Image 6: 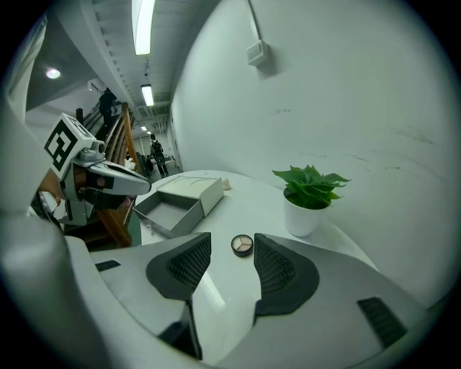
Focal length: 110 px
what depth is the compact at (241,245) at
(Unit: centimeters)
Approximately 21.1 cm.
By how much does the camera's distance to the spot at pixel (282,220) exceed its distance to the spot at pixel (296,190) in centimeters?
Approximately 8.6 cm.
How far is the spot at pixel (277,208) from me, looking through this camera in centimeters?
Approximately 33.6 cm.
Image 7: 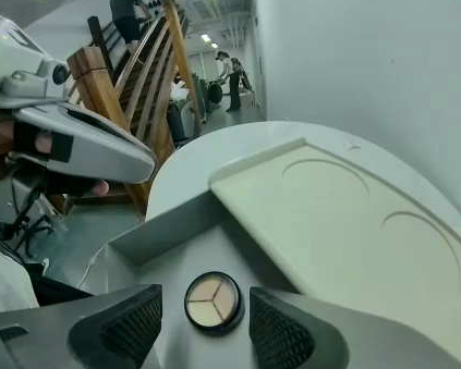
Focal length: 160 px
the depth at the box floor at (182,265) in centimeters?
Approximately 16.1 cm.
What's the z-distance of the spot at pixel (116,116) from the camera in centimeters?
Approximately 89.1 cm.
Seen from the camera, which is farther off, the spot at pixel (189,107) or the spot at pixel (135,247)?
The spot at pixel (189,107).
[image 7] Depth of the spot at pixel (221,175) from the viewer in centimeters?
Approximately 16.3 cm.
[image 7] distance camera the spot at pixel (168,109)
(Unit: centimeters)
Approximately 207.5 cm.
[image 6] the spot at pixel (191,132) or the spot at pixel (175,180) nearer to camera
The spot at pixel (175,180).
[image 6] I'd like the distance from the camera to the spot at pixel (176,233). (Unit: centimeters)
Approximately 23.4 cm.
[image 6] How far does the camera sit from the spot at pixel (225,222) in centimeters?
Approximately 30.8 cm.
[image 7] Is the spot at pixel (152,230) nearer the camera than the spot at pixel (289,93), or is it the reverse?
The spot at pixel (152,230).
